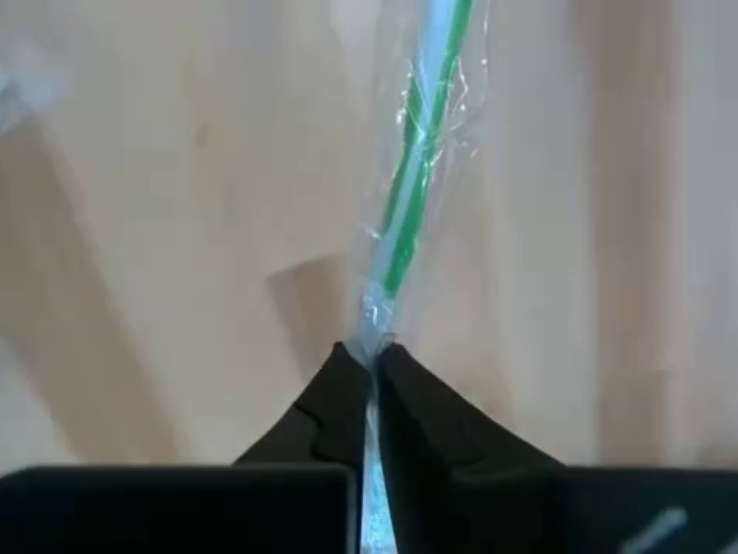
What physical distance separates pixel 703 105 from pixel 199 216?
0.650 ft

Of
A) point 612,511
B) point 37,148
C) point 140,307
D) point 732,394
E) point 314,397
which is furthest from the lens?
point 732,394

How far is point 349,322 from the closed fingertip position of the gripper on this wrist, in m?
0.084

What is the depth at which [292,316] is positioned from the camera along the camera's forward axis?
18.5 cm

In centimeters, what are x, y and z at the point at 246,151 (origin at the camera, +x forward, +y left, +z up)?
(15.9, 4.0, 4.1)

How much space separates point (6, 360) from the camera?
0.157 meters

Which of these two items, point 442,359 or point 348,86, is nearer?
point 348,86

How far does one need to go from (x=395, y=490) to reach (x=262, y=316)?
4.31 inches

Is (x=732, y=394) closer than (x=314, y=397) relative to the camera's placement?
No

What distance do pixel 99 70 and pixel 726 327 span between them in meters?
0.292

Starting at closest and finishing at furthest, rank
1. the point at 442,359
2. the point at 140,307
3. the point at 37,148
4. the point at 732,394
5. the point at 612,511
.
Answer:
1. the point at 612,511
2. the point at 37,148
3. the point at 140,307
4. the point at 442,359
5. the point at 732,394

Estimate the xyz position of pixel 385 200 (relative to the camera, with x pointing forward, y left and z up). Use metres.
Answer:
(0.180, -0.005, 0.027)

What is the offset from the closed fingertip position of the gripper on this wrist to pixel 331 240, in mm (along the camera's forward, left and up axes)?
(69, 13, 32)

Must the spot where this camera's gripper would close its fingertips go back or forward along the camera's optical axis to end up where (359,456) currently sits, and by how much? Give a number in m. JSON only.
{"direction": "back", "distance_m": 0.048}

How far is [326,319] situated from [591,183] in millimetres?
117

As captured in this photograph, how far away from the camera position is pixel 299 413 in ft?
0.235

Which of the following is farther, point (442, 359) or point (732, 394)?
point (732, 394)

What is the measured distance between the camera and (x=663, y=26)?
190 mm

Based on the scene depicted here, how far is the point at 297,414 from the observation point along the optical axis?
7.1 cm

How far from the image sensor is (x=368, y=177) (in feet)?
0.574

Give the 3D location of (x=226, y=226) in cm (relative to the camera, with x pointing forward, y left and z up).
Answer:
(16.5, 4.8, 1.7)

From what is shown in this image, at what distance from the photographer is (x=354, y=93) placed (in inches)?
6.42

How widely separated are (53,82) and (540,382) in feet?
0.728

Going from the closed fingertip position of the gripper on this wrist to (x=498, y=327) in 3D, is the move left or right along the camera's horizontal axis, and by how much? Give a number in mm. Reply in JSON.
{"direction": "right", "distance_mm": 55}

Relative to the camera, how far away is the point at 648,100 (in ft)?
0.653

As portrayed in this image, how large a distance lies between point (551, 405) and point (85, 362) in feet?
0.663

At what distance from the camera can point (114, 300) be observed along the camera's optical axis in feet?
0.531
